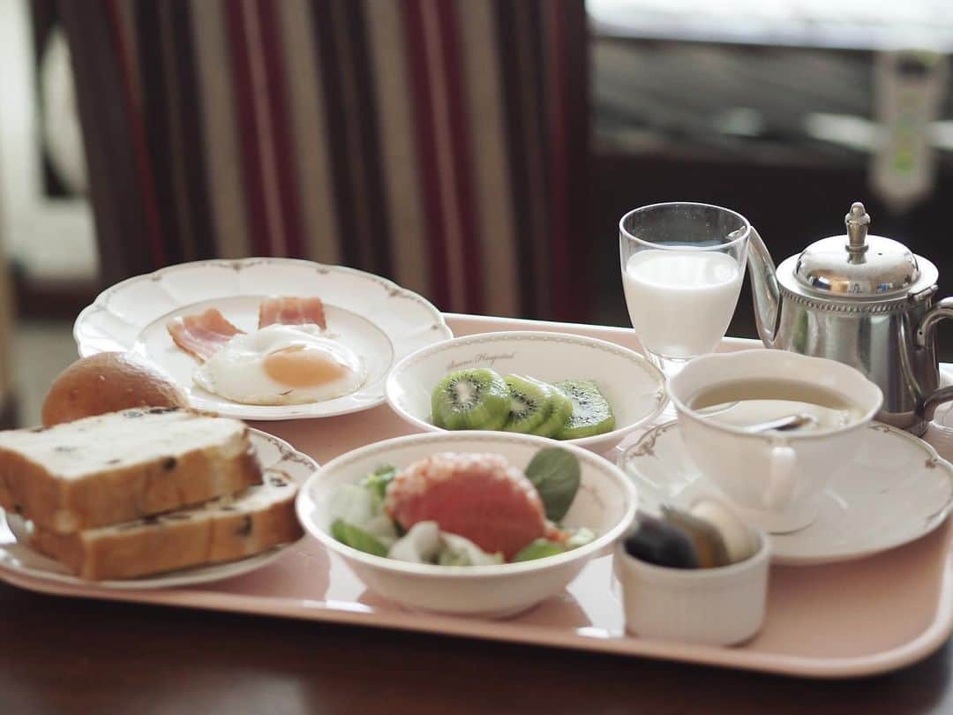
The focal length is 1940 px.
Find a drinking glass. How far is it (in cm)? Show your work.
Location: (681, 277)
Edge pixels: (671, 374), (689, 203)
Span in the image = √((689 − 671)² + (374 − 203)²) = 172 px
Physical span ≈ 9.5 cm
Depth = focal length × physical span ÷ span in the image = 1940 × 9.5 ÷ 172 = 107.2 cm
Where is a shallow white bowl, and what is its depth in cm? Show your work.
Location: (472, 581)
Edge pixels: (303, 523), (623, 529)
Span in the image = √((623 − 303)² + (529 − 523)²) = 320 px
Physical span ≈ 14.0 cm
Depth = focal length × physical span ÷ span in the image = 1940 × 14.0 ÷ 320 = 84.9 cm
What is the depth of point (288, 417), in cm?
101.3
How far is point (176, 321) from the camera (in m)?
1.131
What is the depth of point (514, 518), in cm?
85.0
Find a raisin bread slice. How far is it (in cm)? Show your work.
Location: (181, 535)
Edge pixels: (33, 546), (294, 514)
Span in the image = √((294 − 33)² + (546 − 514)²) = 263 px
Physical span ≈ 11.9 cm
Depth = focal length × physical span ÷ span in the image = 1940 × 11.9 ÷ 263 = 87.8 cm
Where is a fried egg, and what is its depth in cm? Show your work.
Location: (282, 368)
Edge pixels: (197, 370), (362, 365)
Span in the image = √((362 − 197)² + (370 − 365)²) = 165 px
Physical span ≈ 9.2 cm
Depth = focal length × physical span ÷ span in the image = 1940 × 9.2 ÷ 165 = 108.2 cm
